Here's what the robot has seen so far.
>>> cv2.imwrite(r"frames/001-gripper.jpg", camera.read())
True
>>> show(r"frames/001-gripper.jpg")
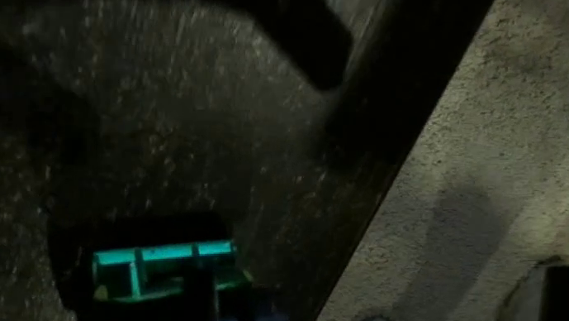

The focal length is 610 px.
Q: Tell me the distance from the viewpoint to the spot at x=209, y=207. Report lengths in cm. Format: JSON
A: {"answer_cm": 20.7}
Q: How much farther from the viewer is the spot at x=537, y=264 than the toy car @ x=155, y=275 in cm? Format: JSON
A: {"answer_cm": 82.3}
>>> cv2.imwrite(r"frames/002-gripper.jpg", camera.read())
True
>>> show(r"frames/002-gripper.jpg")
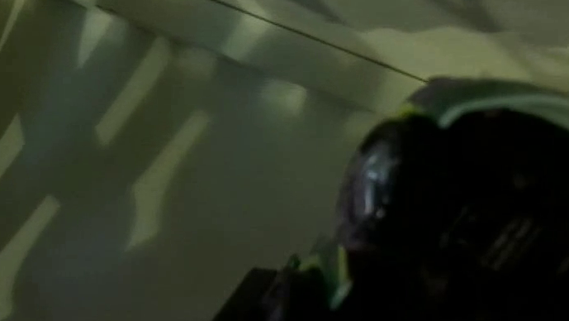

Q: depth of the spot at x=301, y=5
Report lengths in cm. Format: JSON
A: {"answer_cm": 26.8}
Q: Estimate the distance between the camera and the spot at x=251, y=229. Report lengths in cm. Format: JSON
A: {"answer_cm": 29.5}
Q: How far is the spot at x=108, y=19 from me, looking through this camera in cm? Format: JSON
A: {"answer_cm": 29.7}
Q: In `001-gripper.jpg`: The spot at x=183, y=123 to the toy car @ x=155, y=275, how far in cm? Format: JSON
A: {"answer_cm": 5.1}
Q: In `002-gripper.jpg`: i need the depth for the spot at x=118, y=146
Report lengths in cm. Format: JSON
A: {"answer_cm": 29.2}
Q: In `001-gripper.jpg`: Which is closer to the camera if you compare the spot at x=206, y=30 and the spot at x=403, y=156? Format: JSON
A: {"answer": "spot at x=206, y=30"}
